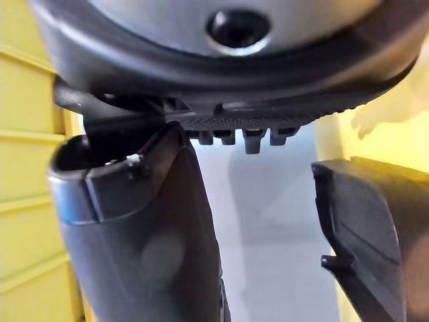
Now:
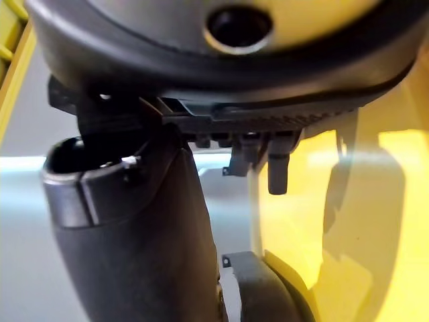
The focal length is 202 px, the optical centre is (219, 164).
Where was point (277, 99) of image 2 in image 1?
on the gripper
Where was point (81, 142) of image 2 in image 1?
on the gripper
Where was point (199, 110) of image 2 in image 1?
on the gripper
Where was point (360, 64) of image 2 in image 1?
on the gripper
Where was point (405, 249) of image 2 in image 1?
out of view
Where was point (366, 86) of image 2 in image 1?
on the gripper
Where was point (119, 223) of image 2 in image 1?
on the gripper
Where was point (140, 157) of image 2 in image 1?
on the gripper
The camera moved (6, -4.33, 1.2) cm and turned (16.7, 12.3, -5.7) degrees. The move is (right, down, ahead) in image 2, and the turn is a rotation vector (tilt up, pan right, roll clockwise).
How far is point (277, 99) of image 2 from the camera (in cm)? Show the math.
In image 1: it moves with the camera, so can't triangulate
Estimated depth ≈ 6.1 cm
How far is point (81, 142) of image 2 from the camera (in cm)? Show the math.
In image 1: it moves with the camera, so can't triangulate
Estimated depth ≈ 5.3 cm
